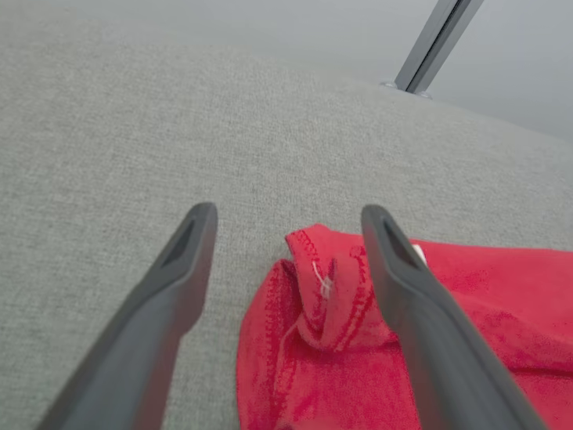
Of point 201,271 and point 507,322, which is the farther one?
point 507,322

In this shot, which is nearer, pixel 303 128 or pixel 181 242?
pixel 181 242

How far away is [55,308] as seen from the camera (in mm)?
144

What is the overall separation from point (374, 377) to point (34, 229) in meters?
0.151

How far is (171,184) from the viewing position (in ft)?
0.639

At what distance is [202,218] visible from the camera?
9.3cm

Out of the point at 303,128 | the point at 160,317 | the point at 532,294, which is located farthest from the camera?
the point at 303,128

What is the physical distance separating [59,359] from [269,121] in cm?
18.0

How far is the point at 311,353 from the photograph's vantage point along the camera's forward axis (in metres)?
0.150

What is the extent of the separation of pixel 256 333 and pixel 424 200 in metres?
0.144

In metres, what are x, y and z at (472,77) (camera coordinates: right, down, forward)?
(0.329, -0.242, 0.650)

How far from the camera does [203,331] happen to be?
152mm

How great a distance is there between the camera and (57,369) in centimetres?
13.2

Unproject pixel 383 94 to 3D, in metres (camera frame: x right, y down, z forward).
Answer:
(0.091, -0.114, 0.353)

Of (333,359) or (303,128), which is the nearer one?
(333,359)

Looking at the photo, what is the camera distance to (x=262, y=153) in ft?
0.751

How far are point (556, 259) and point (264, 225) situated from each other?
0.594 feet

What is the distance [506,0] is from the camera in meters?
0.550

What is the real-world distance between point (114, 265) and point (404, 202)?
0.534 ft

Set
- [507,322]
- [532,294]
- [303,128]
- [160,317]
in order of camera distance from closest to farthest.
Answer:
[160,317] → [507,322] → [532,294] → [303,128]

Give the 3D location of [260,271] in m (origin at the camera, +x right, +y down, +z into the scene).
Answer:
(-0.012, 0.025, 0.175)

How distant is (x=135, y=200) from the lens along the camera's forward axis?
183 mm

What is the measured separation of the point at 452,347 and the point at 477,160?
27.4 cm
